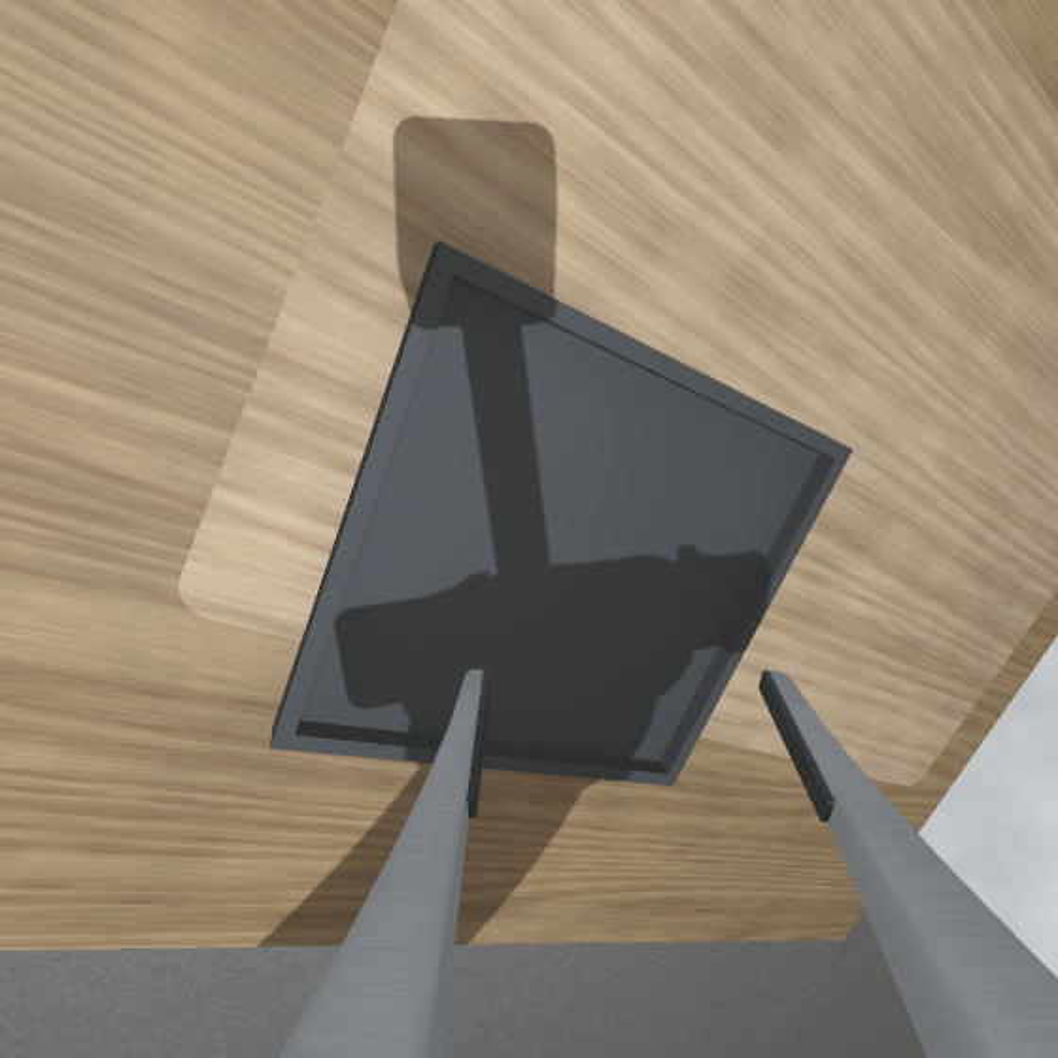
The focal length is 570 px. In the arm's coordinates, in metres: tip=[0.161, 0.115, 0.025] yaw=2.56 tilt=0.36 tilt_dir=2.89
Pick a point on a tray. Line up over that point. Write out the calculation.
Tray: at (548, 543)
Where the gripper would land: (531, 562)
Error right in the image ≈ 0.007 m
Error up in the image ≈ 0.008 m
Image right, in the arm's axes = (cos(yaw), sin(yaw)) = (cos(2.56), sin(2.56)) = (-0.836, 0.549)
Image up, in the arm's axes = (-sin(yaw), cos(yaw)) = (-0.549, -0.836)
Move = error right × image right + error up × image up = 0.007 × (-0.836, 0.549) + 0.008 × (-0.549, -0.836) = (-0.010, -0.003) m
Goal = tip + move = (0.161, 0.115) + (-0.010, -0.003) = (0.151, 0.112) m
Distance to move = √((-0.010)² + (-0.003)²) = 0.010 m
Lined up to begin with (within 0.02 m)? 0.010 < 0.02, so yes
